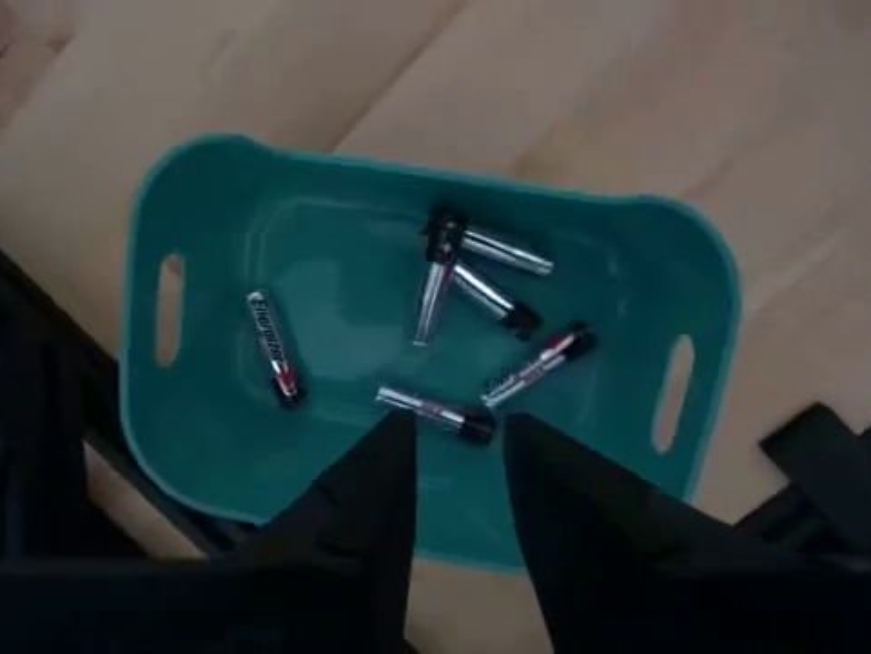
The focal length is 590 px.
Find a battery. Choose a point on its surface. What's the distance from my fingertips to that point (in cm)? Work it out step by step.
Where the fingertips would meet: pixel (457, 435), depth ~ 11.0 cm
Battery: pixel (283, 382), depth ~ 21.4 cm
Forward = object depth - fingertip depth = 21.4 - 11.0 = 10.4 cm
Right of the fingertips ~ -5.3 cm
Down from the fingertips ~ -0.1 cm
Total distance = sqrt(forward**2 + right**2 + down**2) = sqrt(10.4**2 + (-5.3)**2 + (-0.1)**2) = 11.7 cm
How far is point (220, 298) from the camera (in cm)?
20.6
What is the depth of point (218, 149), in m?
0.156
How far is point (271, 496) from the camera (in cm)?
18.2
